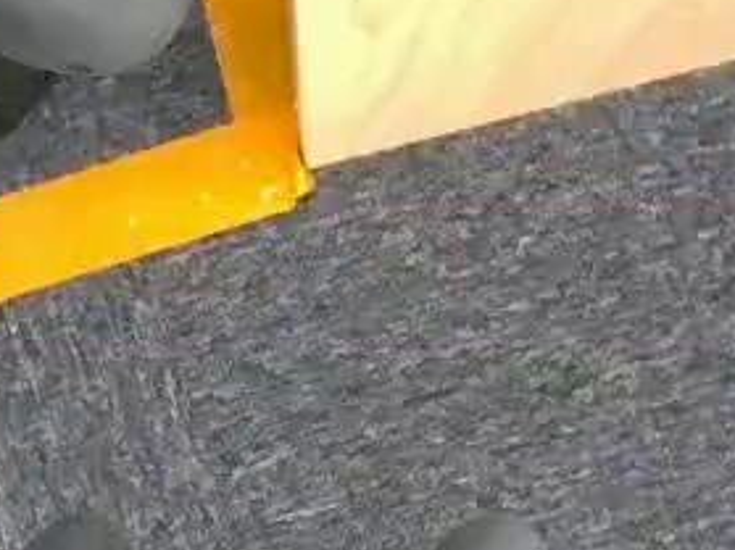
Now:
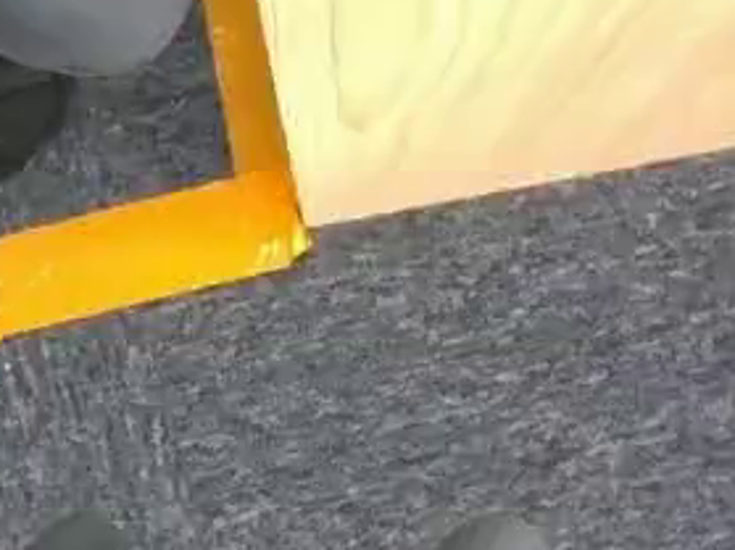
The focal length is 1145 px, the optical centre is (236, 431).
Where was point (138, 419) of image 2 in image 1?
[149, 373]
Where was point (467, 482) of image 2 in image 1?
[486, 415]
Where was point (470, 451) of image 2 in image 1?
[486, 383]
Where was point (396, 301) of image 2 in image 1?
[403, 237]
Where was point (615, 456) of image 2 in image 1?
[632, 379]
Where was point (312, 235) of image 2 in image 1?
[314, 176]
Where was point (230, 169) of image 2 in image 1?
[228, 114]
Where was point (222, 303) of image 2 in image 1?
[227, 250]
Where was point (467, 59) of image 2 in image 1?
out of view
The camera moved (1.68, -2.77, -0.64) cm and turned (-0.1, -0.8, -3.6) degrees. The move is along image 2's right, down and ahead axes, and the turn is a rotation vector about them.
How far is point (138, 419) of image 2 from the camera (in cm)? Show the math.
Same point in image 1: (149, 373)
Lens distortion: small
Without the rotation = (149, 373) rotated by (0.1, 0.8, 3.6) degrees = (169, 366)
Disparity in y = 366 - 419 = -53 px
Pixels from centre = 366 - 431 = -65 px
Depth = (focal length × move down - pixels from centre × move ahead) / disparity = (1145 × (-2.77) - (-65) × (-0.64)) / (-53) = (-3171.65 - 41.6) / (-53) = -3213.25 / (-53) = 60.6 cm
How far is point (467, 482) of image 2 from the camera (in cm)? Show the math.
Same point in image 1: (486, 415)
Lens distortion: small
Without the rotation = (486, 415) rotated by (0.1, 0.8, 3.6) degrees = (503, 429)
Disparity in y = 429 - 482 = -53 px
Pixels from centre = 429 - 431 = -2 px
Depth = (focal length × move down - pixels from centre × move ahead) / disparity = (1145 × (-2.77) - (-2) × (-0.64)) / (-53) = (-3171.65 - 1.28) / (-53) = -3172.93 / (-53) = 59.9 cm
